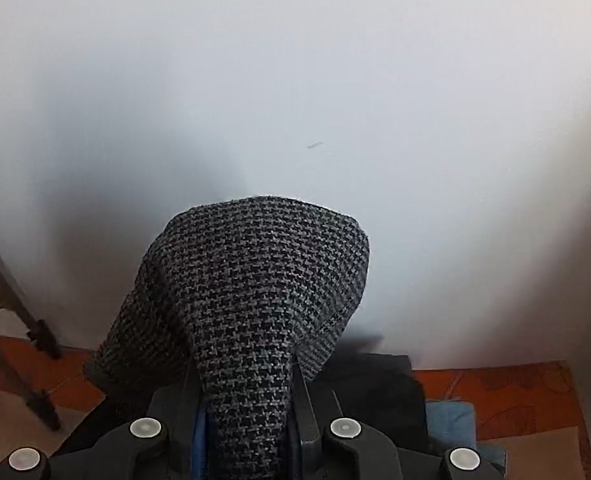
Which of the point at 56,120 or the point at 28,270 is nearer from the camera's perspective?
the point at 56,120

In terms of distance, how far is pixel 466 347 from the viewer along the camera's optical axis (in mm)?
332

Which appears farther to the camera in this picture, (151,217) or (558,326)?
(558,326)

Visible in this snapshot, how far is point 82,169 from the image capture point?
0.804ft

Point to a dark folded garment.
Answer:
(381, 395)

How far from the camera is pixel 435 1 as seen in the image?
0.550 ft

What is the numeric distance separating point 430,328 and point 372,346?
5.2 centimetres

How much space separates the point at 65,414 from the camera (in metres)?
0.338

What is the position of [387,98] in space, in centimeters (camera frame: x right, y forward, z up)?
(5.1, 20.4, 7.6)

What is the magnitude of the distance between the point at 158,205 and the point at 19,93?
12.8 centimetres

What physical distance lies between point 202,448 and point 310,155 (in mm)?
182

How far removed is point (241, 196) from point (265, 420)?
0.595 feet

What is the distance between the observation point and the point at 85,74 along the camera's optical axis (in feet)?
0.666

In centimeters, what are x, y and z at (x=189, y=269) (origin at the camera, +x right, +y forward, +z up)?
(-2.9, 10.7, -0.8)

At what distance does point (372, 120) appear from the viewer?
0.212 metres

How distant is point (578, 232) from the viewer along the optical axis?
0.240 m

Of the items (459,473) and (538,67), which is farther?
(538,67)

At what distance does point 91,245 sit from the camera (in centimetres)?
28.9
